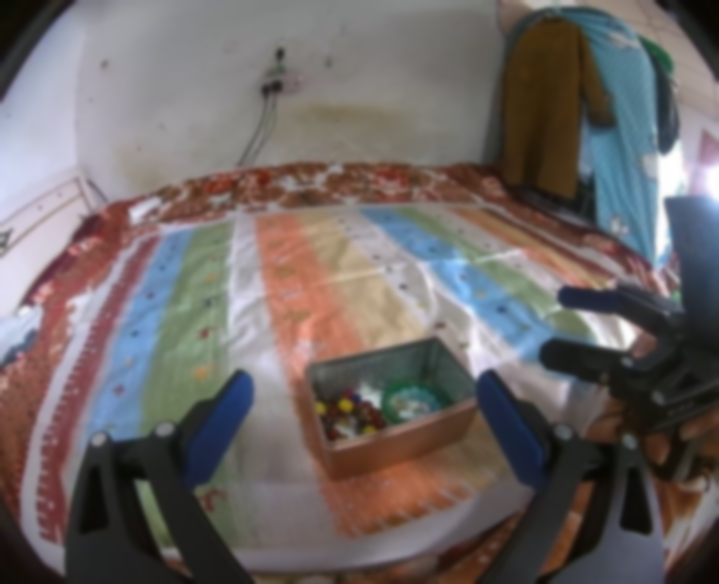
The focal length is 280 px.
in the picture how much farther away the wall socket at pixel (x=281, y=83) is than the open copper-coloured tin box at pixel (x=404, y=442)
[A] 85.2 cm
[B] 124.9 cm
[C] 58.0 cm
[C]
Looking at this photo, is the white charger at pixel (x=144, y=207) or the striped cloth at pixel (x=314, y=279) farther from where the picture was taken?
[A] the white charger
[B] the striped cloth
[A]
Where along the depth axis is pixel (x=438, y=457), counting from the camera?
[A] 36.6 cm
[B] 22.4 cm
[B]
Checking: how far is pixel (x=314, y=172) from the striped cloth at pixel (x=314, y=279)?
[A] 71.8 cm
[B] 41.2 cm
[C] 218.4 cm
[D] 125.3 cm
[A]
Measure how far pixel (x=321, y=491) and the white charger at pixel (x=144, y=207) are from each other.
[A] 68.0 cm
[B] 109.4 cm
[B]
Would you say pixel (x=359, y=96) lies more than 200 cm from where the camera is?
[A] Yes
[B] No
[B]
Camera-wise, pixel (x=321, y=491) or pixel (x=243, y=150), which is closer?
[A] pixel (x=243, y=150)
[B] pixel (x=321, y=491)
[B]
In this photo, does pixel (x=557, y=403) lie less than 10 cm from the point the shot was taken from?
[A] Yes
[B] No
[B]
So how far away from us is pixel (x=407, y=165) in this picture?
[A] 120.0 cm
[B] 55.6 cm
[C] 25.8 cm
[A]
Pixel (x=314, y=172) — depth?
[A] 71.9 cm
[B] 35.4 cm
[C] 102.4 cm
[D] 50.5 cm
[C]
